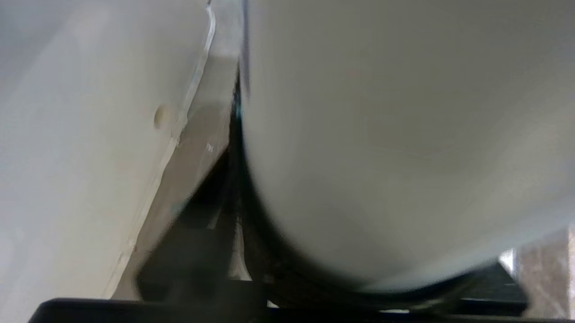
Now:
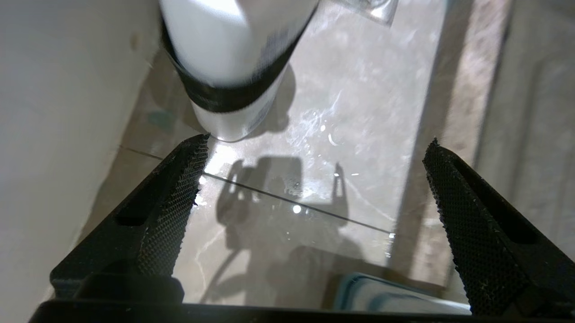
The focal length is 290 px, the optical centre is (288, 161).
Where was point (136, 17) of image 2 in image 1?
[162, 86]
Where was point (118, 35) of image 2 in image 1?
[139, 109]
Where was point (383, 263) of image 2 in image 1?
out of view
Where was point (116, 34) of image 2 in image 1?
[136, 108]
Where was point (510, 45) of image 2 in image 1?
out of view
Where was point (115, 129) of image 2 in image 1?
[128, 227]
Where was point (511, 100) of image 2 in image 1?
out of view
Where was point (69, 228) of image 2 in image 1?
out of view
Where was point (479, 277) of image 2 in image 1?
on the gripper
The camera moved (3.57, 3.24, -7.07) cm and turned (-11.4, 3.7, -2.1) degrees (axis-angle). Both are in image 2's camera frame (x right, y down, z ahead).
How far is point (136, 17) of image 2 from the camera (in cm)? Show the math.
Match in image 1: (162, 86)
Lens distortion: small
Corrected for the turn = (162, 86) rotated by (11.4, -3.7, 2.1) degrees = (132, 11)
Disparity in y = 11 - 17 = -6 px, too small to triangulate
Estimated depth ≈ 25.1 cm
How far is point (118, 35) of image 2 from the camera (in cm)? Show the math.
Match in image 1: (139, 109)
Lens distortion: small
Corrected for the turn = (139, 109) rotated by (11.4, -3.7, 2.1) degrees = (108, 37)
Disparity in x = 108 - 118 = -10 px
Pixels from centre = 108 - 288 = -180 px
Depth = (focal length × move right - pixels from centre × move ahead) / disparity = (290 × 3.57 - (-180) × (-7.07)) / (-10) = (1035.3 - 1272.6) / (-10) = -237.3 / (-10) = 23.7 cm
